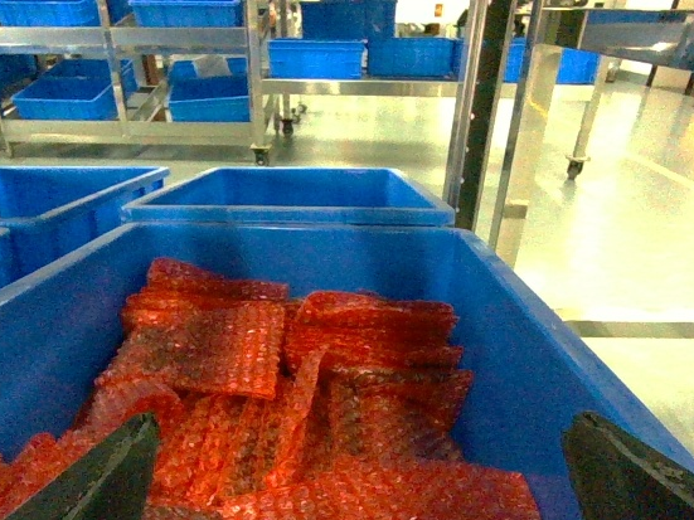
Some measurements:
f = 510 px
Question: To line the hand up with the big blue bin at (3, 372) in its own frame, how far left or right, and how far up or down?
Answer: 197 millimetres left, then 113 millimetres down

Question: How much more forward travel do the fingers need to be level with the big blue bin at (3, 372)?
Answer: Around 166 millimetres

